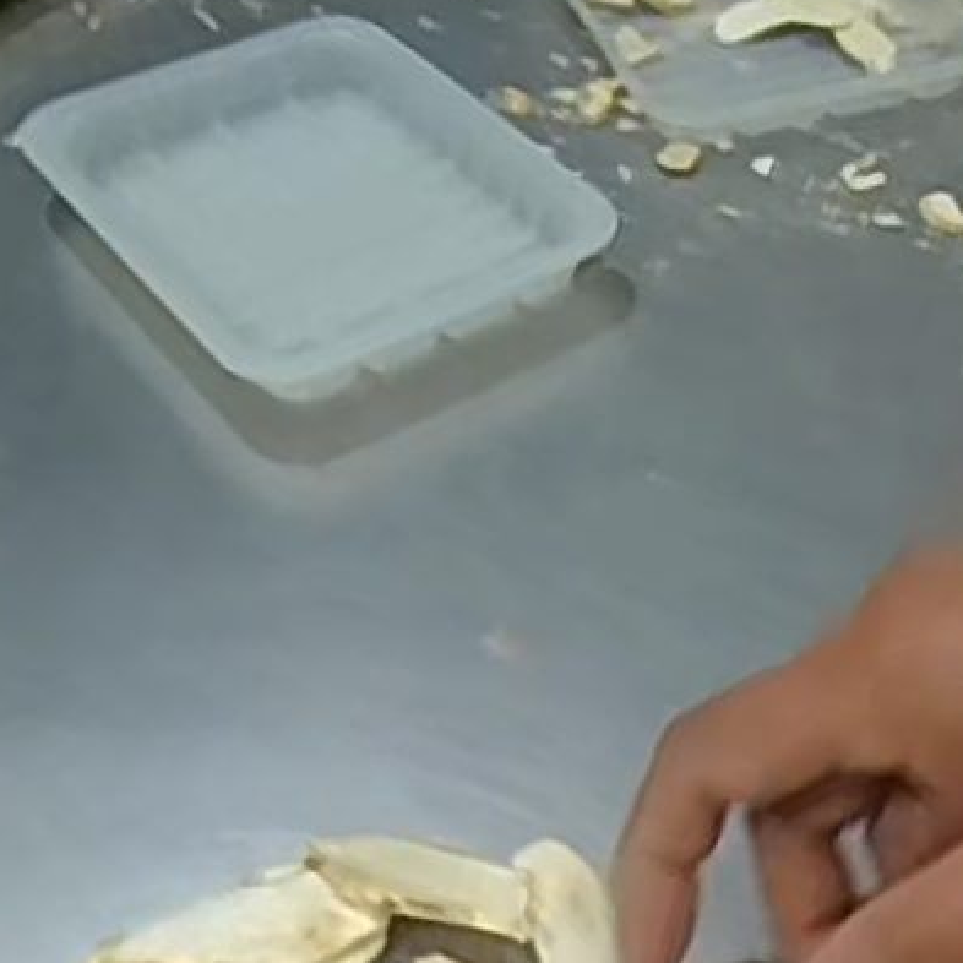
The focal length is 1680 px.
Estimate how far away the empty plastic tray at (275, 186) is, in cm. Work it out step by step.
Endpoints: (11, 137), (615, 232)
Physical span ≈ 18.9 cm
Span in pixels = √((615 − 11)² + (232 − 137)²) = 611 px
Depth = focal length × physical span / span in pixels = 1680 × 18.9 / 611 = 52.0 cm
